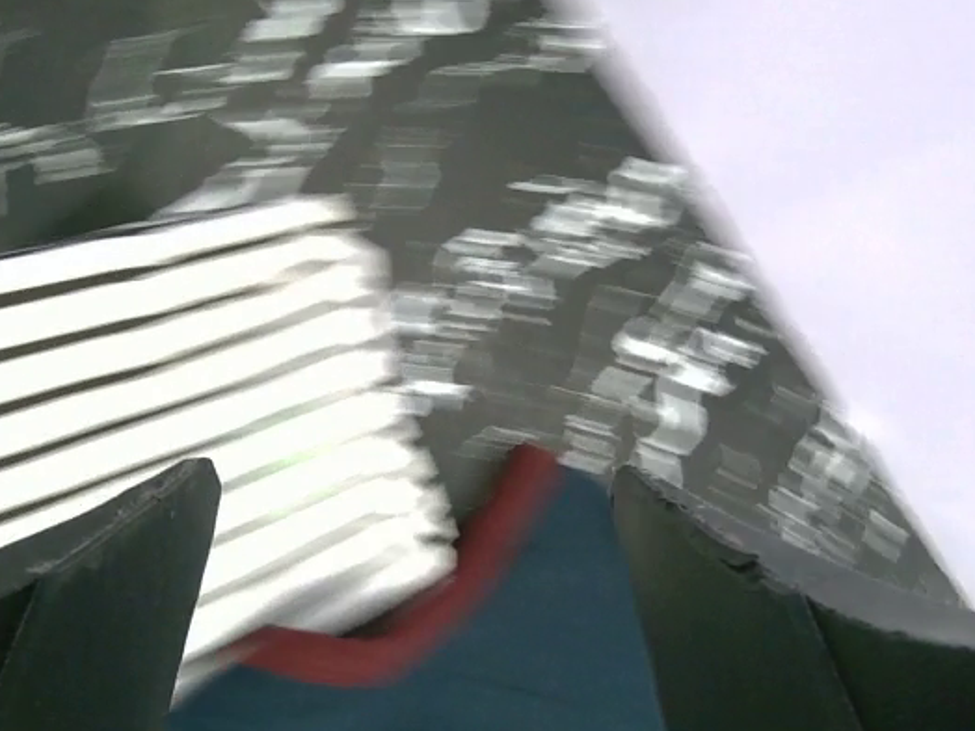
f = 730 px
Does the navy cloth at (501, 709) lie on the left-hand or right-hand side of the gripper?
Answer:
right
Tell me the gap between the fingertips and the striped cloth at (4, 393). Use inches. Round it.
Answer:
approx. 7 inches
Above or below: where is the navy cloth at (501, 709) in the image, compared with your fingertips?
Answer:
below
